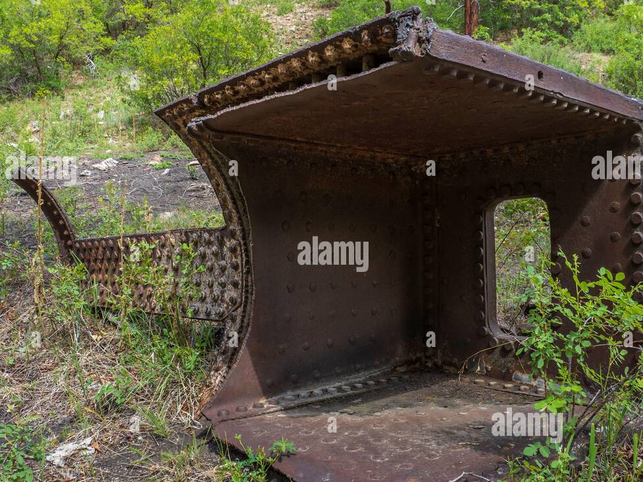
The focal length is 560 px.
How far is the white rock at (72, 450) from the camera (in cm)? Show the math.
Edge pixels: (46, 460), (92, 444)
Real span ≈ 24.9 cm
Span in pixels = √((92 − 46)² + (460 − 444)²) = 49 px
Depth = focal length × real span / span in pixels = 560 × 24.9 / 49 = 284.6 cm
